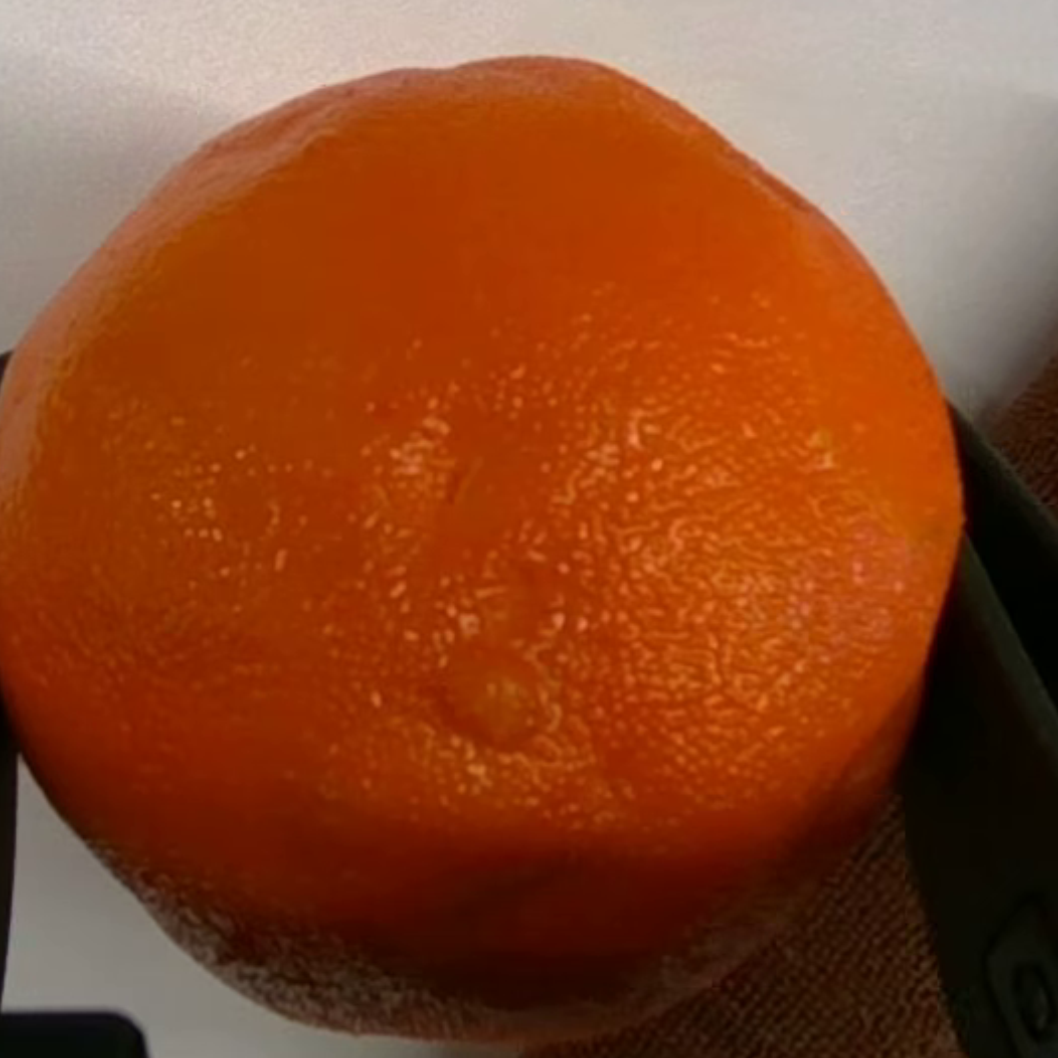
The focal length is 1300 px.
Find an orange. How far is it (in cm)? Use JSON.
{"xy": [473, 487], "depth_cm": 7.3}
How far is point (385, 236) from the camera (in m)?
0.079
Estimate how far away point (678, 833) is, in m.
0.075
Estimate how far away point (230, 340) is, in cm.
7.8
